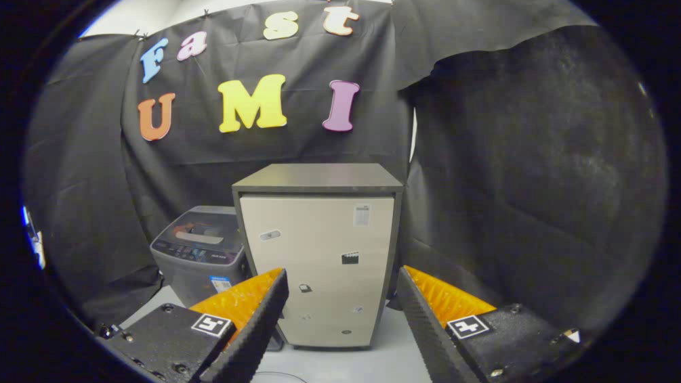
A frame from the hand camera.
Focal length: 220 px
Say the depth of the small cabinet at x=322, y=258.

That's 20.7 inches.

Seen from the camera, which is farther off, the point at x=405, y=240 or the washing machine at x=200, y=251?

the point at x=405, y=240

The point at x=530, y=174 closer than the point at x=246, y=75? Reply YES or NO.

YES

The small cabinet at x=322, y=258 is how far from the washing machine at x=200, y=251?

approx 14.3 inches

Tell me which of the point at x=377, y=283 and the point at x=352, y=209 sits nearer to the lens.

Closer: the point at x=352, y=209

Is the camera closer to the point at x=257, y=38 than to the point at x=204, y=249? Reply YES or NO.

NO

